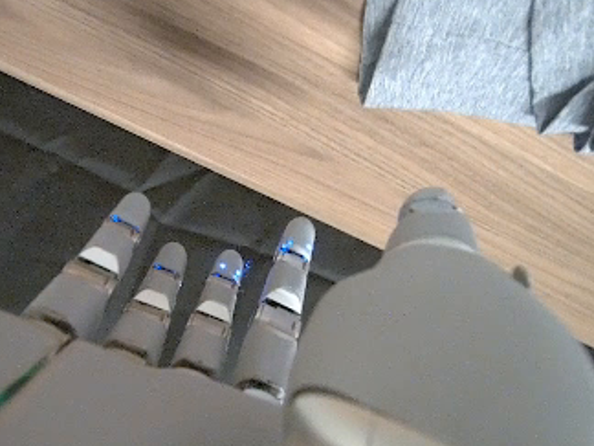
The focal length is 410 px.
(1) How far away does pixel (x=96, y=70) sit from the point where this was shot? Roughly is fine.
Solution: Approximately 12 inches.
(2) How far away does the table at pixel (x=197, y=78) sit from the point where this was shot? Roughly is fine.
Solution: Approximately 11 inches.
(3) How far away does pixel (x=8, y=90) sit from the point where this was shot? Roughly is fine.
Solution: Approximately 13 inches.
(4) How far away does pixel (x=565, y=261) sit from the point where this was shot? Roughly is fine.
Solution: Approximately 13 inches.
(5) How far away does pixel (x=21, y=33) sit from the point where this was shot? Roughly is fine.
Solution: Approximately 11 inches.
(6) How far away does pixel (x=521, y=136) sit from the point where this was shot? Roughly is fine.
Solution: Approximately 10 inches.
